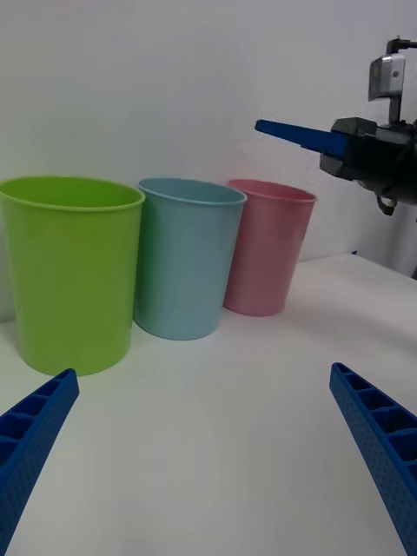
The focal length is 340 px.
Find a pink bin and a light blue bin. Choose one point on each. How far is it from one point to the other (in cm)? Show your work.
Pink bin: at (273, 228), depth: about 54.3 cm
Light blue bin: at (187, 241), depth: about 44.9 cm
Gap in the image plane: about 13.5 cm
Depth gap = 54.3 - 44.9 = 9.4 cm
Total distance = sqrt(gap in the image plane^2 + depth gap^2) = sqrt(13.5^2 + 9.4^2) = 16.5 cm
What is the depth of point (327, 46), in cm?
67.8
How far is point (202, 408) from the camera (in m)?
0.401
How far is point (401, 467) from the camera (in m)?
0.092
